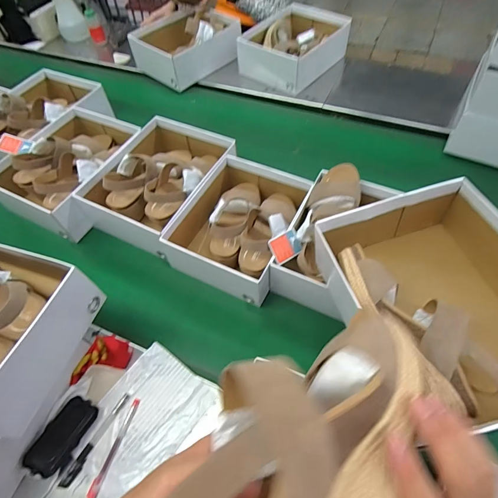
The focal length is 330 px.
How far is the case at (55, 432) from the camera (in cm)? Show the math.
Edges: (90, 401), (33, 474)
Physical size ≈ 14.3 cm
Apparent size = sqrt((90 - 33)^2 + (474 - 401)^2) = 93 px
Distance = focal length * physical size / apparent size = 330 * 14.3 / 93 = 50.7 cm
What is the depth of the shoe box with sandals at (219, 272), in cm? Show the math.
Edges: (255, 163), (207, 284)
Physical size ≈ 27.1 cm
Apparent size = sqrt((255 - 207)^2 + (284 - 163)^2) = 130 px
Distance = focal length * physical size / apparent size = 330 * 27.1 / 130 = 68.8 cm
